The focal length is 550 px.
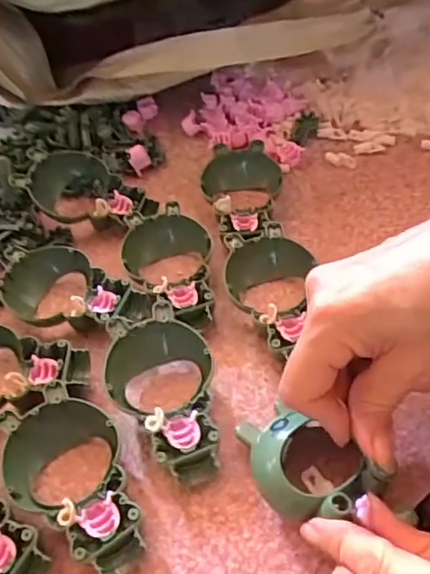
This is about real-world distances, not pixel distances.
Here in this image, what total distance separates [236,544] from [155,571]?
0.041 m

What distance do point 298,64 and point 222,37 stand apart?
67mm

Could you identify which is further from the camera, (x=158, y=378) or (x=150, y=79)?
(x=150, y=79)

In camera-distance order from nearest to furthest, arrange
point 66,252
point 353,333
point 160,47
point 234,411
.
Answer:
point 353,333, point 234,411, point 66,252, point 160,47

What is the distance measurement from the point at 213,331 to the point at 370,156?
209 millimetres

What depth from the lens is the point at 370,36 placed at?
445 mm

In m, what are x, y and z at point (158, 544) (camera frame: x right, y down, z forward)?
(-0.028, 0.127, 0.264)

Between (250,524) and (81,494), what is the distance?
90 mm

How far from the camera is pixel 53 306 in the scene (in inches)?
14.72

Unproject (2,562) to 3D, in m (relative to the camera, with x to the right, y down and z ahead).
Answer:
(-0.101, 0.131, 0.255)

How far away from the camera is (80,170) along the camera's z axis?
43.0 centimetres

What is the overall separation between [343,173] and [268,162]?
6.2 centimetres

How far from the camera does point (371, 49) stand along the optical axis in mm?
450

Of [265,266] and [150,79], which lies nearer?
[265,266]

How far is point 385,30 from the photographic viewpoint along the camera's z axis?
1.477 ft

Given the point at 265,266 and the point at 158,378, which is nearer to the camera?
the point at 158,378

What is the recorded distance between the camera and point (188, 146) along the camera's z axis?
48.6 centimetres

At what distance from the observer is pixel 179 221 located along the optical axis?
0.385 metres

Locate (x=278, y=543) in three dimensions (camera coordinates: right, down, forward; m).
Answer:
(0.031, 0.124, 0.258)

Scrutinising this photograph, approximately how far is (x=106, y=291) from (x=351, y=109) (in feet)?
0.878

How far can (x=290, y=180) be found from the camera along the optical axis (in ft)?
1.434

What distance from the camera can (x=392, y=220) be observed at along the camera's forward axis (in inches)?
15.55

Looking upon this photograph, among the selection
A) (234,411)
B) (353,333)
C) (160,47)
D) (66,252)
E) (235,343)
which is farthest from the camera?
(160,47)
